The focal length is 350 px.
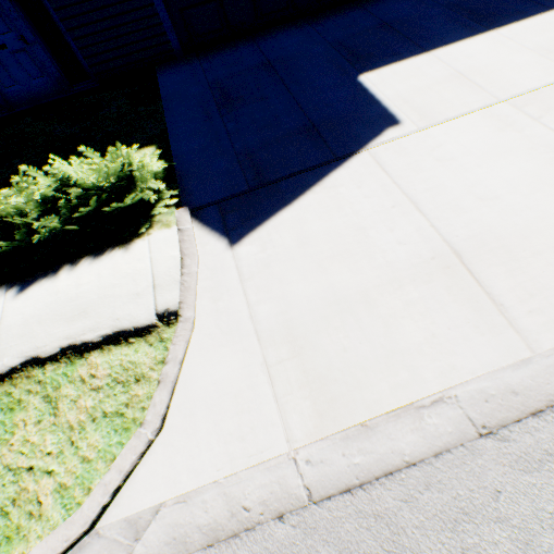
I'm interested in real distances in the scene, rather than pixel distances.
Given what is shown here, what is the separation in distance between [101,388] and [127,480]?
851 millimetres

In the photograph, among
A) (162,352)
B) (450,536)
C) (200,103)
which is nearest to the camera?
(450,536)

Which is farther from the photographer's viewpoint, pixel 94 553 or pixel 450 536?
pixel 94 553

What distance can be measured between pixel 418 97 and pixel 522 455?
4.83 meters

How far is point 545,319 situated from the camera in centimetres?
286

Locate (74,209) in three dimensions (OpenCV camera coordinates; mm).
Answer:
(-2508, -853, 4518)

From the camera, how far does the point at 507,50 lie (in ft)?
17.4

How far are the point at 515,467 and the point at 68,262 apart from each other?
4.92 meters

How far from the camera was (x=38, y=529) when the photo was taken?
2.83 meters

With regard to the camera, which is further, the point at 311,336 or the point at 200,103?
the point at 200,103

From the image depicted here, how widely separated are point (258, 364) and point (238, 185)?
2.57 metres

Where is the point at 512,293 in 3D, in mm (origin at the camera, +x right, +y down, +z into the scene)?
(2156, 147, 3044)

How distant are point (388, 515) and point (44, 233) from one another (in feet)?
14.6

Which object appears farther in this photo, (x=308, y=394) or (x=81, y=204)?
(x=81, y=204)

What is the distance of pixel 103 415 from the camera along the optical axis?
3221 millimetres

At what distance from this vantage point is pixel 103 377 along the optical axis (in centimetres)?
343

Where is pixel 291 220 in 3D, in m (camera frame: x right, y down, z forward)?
(0.18, -0.68, 4.13)

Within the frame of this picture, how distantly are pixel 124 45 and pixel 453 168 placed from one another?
6958mm

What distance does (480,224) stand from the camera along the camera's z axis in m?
3.49

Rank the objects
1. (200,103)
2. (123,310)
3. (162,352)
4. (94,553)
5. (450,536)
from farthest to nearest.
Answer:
(200,103), (123,310), (162,352), (94,553), (450,536)

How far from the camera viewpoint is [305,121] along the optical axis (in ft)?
17.4

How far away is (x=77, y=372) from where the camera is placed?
352 cm

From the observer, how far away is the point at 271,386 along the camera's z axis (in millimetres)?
3087
